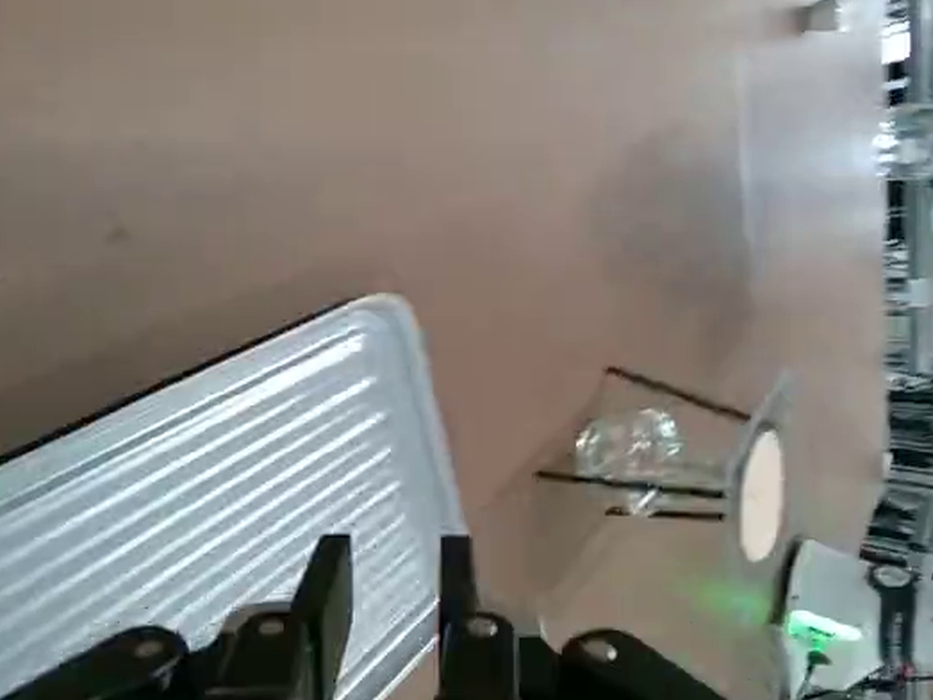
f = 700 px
Q1. The alcohol lamp located at (630, 445) is to the right of the end effector, true?
A1. Yes

Q2. Hey, is the tripod located at (760, 495) within 70 cm of your fingertips right now?
A2. Yes

Q3. In the direction the gripper is pointing, how far off is the alcohol lamp located at (630, 445) (centimetres)?
A3. 34.6

